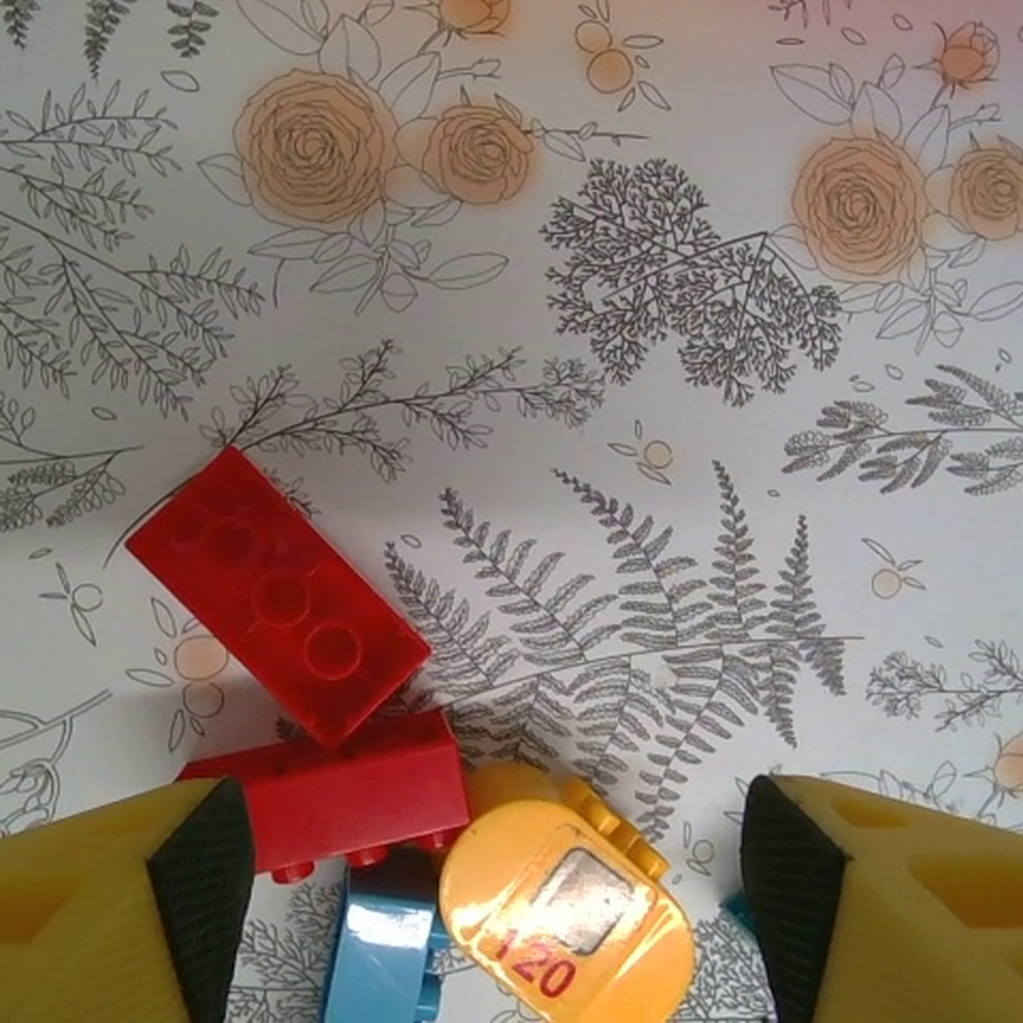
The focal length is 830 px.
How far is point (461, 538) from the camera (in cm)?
21.0
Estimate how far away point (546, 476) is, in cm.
21.4
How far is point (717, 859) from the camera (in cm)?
21.7
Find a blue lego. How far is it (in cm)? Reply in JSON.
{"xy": [391, 928], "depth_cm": 17.5}
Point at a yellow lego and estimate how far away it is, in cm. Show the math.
Location: (555, 904)
Opposite edges: (495, 976), (632, 827)
Apparent size = sqrt((632 - 495)^2 + (976 - 827)^2) = 202 px
Real size: about 4.4 cm
Depth = focal length * real size / apparent size = 830 * 4.4 / 202 = 18.1 cm
